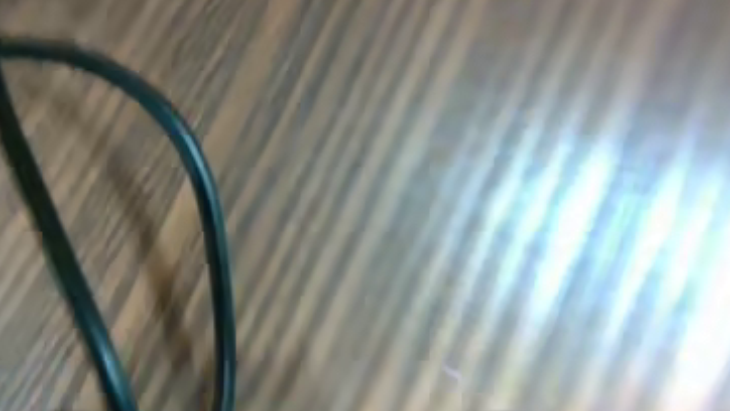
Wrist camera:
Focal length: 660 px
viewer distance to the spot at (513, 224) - 5 in
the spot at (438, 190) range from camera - 5 in
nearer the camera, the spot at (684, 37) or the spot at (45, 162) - The spot at (45, 162)
